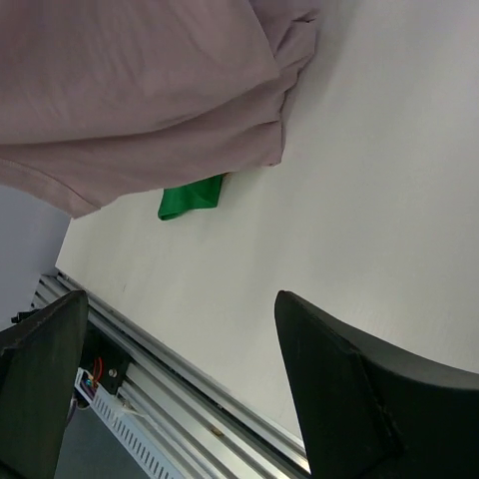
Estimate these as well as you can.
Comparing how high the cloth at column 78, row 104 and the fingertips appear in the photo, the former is higher.
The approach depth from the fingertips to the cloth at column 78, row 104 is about 21.0 cm.
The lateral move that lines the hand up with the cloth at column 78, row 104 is 8.5 cm to the left.
